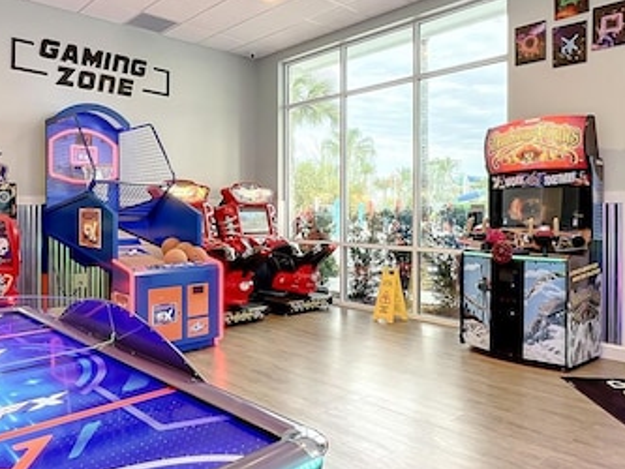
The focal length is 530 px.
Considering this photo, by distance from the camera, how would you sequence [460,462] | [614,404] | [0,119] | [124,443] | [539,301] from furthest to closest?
[0,119] → [539,301] → [614,404] → [460,462] → [124,443]

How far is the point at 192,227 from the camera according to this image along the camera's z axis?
5292mm

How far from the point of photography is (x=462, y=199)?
5.81 m

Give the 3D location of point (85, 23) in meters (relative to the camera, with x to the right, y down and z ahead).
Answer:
(-2.66, -2.47, 5.89)

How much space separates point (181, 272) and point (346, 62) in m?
3.77

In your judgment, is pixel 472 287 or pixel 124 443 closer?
pixel 124 443

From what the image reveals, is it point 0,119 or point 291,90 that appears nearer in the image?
point 0,119

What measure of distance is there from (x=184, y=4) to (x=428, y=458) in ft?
16.5

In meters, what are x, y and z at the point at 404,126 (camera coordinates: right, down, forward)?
(1.05, -1.28, 6.26)

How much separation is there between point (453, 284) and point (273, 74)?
154 inches

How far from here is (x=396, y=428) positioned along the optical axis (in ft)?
10.4

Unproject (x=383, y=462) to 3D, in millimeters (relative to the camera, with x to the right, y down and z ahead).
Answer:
(342, 1128, 2773)

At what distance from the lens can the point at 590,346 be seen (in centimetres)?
457

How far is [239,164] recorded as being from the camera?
7.77 metres

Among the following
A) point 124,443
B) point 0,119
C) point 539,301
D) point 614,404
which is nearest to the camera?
point 124,443

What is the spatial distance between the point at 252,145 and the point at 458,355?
4.54 m

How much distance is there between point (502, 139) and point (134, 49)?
14.7 ft

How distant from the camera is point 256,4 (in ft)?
18.8

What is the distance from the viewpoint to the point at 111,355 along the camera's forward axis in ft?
5.46

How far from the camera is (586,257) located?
4.56 meters

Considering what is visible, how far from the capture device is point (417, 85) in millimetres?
6072

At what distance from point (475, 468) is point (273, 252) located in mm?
3780

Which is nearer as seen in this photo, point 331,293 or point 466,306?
point 466,306
